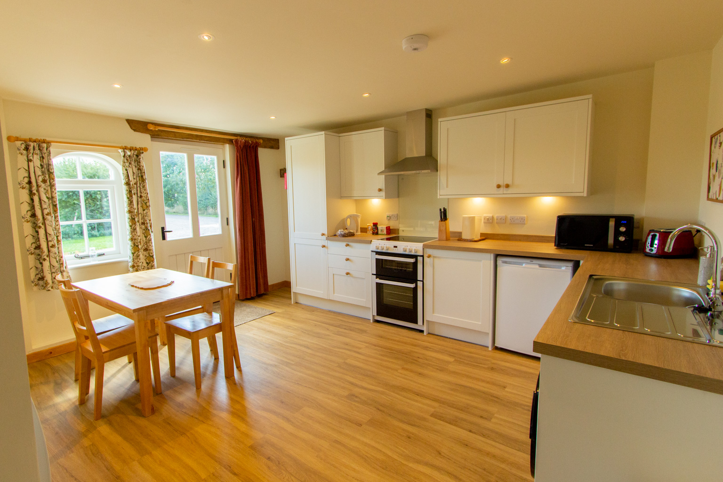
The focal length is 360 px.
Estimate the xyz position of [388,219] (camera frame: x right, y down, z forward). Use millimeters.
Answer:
(325, -261, 4445)

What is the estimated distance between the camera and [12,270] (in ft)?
1.73

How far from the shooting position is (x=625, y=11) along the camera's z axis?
188 centimetres

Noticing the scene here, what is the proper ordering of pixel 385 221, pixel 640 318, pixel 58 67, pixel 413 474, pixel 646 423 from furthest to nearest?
pixel 385 221, pixel 58 67, pixel 413 474, pixel 640 318, pixel 646 423

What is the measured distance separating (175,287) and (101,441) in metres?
1.07

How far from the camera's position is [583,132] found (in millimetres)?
2867

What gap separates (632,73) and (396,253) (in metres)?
2.45

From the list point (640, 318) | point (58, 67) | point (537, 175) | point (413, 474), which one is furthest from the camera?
point (537, 175)

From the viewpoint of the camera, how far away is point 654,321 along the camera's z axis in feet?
4.76

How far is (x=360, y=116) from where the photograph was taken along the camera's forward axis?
4.12m

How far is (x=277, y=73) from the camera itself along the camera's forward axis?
105 inches

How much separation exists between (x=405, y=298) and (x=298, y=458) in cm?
202

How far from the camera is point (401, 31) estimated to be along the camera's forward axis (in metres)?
2.05

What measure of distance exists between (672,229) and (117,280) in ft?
14.1

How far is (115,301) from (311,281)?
238 cm

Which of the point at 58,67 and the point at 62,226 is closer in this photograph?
the point at 58,67

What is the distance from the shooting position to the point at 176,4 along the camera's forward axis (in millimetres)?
1715

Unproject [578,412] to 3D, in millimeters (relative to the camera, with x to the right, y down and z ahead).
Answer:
(704, 556, 1180)

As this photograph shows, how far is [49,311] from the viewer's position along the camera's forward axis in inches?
135

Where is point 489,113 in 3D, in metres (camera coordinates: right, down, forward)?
(1.15, -1.15, 3.28)

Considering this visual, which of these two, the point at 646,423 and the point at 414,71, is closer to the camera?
the point at 646,423

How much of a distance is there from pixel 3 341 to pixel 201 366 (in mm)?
2923

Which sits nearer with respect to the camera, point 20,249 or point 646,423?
point 646,423
